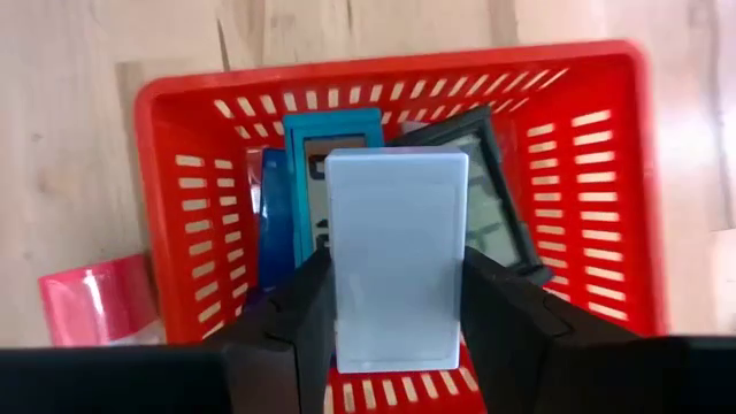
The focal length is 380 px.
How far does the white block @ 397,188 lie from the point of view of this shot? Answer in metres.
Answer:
0.089m
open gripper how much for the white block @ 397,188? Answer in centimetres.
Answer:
3.3cm
